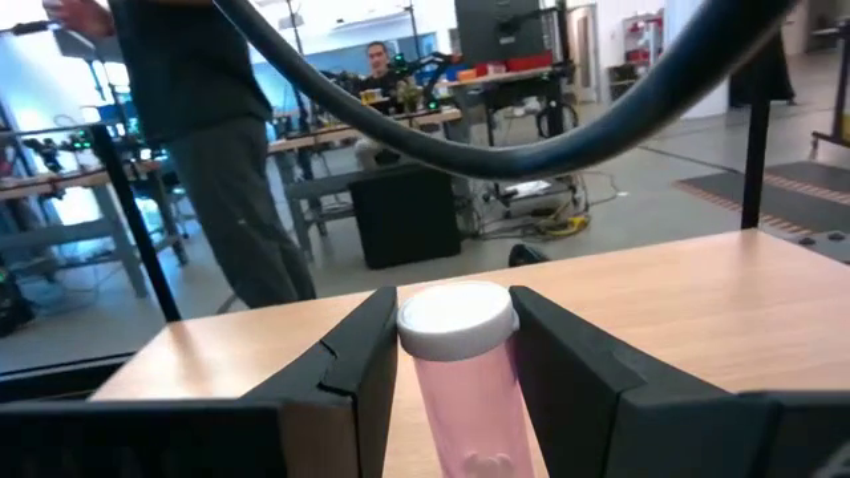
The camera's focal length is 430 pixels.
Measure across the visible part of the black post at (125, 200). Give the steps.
Real span ≈ 13.5 cm
Edge pixels: (94, 126), (177, 320)
Span in pixels = √((177 - 94)² + (320 - 126)²) = 211 px
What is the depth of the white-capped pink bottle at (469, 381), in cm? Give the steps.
Real span ≈ 2.1 cm
Edge pixels: (422, 387), (516, 377)
Span in pixels = √((516 - 422)² + (387 - 377)²) = 95 px
Depth = focal length · real span / span in pixels = 430 · 2.1 / 95 = 9.5 cm
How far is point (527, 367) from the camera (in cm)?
9.1
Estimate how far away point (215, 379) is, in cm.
22.2
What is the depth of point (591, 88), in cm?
461.4
